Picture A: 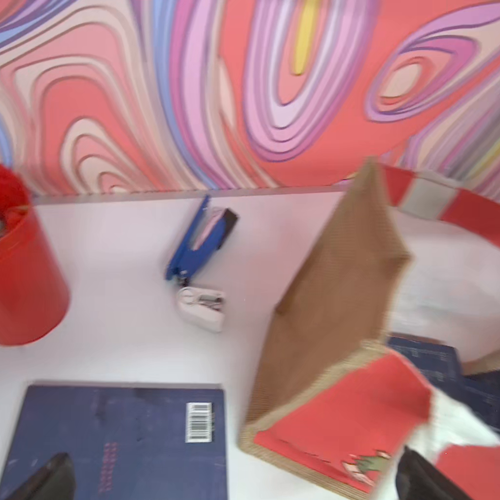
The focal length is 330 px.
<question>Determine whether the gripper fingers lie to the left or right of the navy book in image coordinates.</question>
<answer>right</answer>
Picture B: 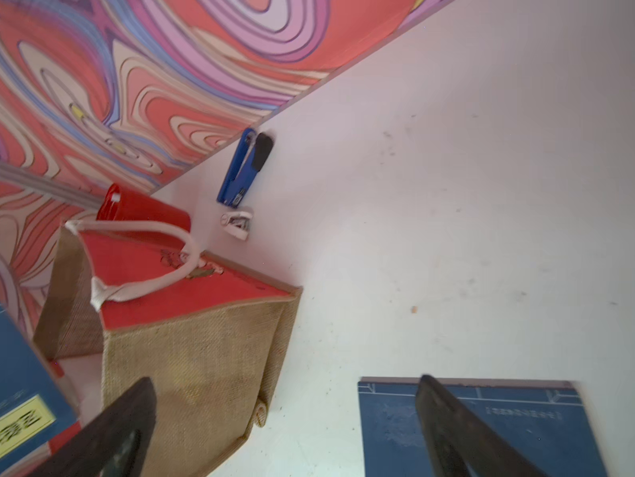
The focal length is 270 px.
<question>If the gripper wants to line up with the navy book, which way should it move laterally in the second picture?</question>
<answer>right</answer>
